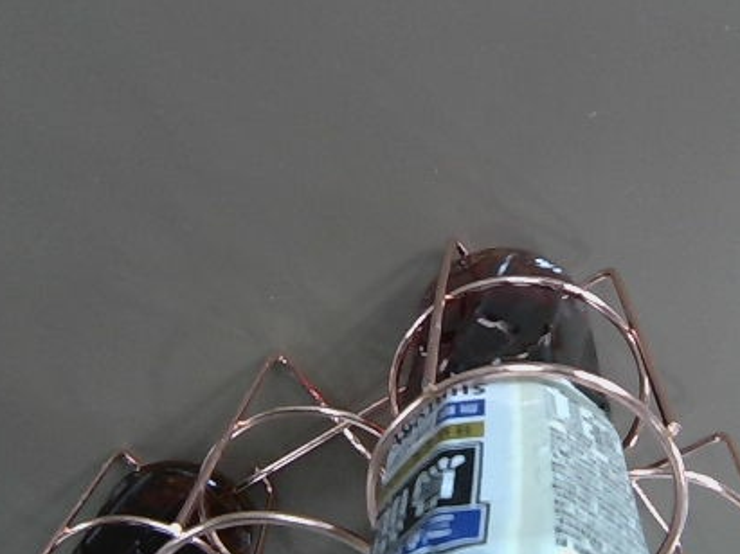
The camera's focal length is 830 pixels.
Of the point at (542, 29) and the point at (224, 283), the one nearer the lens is the point at (542, 29).
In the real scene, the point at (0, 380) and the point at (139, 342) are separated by 6.3 centimetres, point to point.
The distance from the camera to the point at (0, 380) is 36.1 centimetres.
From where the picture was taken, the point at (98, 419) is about 36.6 centimetres away.
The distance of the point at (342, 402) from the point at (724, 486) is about 16.7 centimetres.
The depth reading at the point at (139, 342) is 34.9 centimetres.
